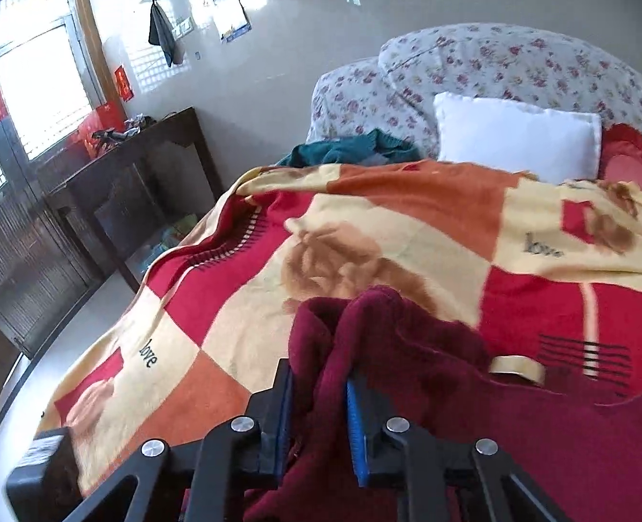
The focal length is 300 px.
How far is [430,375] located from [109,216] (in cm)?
232.9

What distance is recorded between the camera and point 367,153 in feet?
2.155

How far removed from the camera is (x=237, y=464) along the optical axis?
6.0cm

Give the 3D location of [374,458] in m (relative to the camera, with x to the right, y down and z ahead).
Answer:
(0.014, 0.051, 0.064)

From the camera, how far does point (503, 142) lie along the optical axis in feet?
1.601

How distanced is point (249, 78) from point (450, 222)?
124.9 centimetres

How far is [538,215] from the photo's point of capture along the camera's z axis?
292mm

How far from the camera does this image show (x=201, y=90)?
4.321ft

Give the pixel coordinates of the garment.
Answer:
(465,415)

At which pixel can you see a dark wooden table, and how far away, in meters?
(128, 165), 1.215 meters

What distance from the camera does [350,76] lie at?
2.367ft

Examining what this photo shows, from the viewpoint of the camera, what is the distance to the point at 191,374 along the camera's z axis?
27.5cm

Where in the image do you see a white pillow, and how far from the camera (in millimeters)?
[513, 136], 474 millimeters

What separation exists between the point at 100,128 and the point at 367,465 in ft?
6.368

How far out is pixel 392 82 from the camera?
2.175 ft

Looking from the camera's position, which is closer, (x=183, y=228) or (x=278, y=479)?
(x=278, y=479)

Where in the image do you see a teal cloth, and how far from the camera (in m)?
(349, 151), 0.640 m

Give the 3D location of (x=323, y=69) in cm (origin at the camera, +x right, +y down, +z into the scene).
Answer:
(1.2, -76.4, 99.3)

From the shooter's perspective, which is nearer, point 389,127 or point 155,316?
point 155,316

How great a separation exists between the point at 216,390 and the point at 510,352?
0.917ft

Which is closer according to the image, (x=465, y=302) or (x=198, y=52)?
(x=465, y=302)

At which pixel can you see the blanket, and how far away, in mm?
(369, 257), 305 mm

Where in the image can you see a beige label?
(518, 368)
